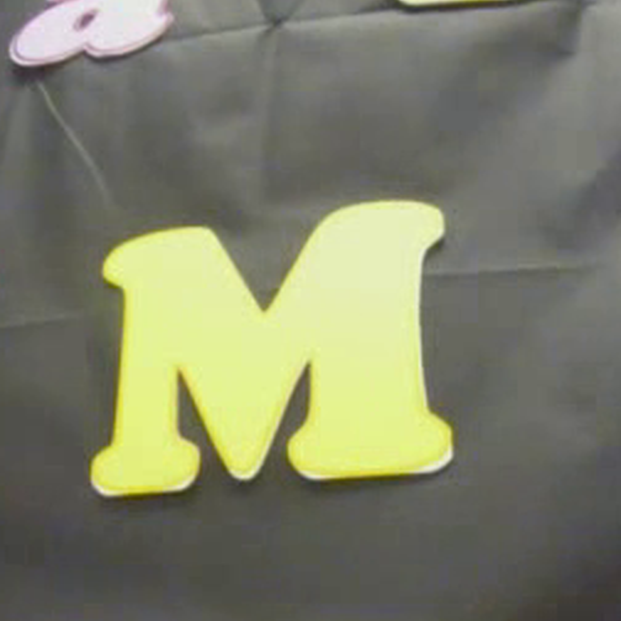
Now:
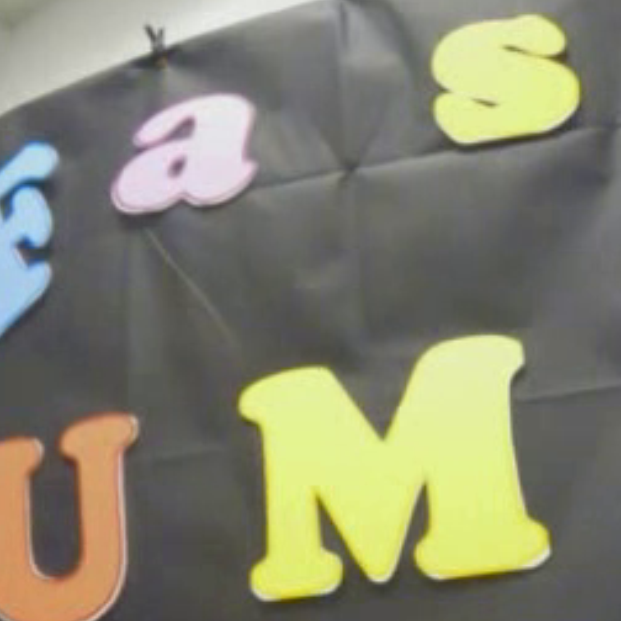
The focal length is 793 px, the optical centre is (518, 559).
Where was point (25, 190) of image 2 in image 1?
out of view
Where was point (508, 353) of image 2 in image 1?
[427, 222]
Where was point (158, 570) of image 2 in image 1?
out of view
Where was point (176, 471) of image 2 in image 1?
[22, 341]
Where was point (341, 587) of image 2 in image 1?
[196, 483]
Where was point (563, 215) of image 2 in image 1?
[512, 85]
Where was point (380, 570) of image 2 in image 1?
[245, 465]
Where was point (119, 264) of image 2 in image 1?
[1, 119]
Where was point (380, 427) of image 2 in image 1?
[263, 296]
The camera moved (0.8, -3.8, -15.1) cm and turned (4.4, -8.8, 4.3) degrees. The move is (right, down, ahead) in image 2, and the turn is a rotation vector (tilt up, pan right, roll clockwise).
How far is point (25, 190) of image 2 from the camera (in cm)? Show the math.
In image 1: out of view, so can't triangulate
Depth: about 94.7 cm
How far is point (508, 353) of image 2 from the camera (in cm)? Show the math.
In image 1: (427, 222)
Lens distortion: too large to triangulate
Depth: about 86.9 cm
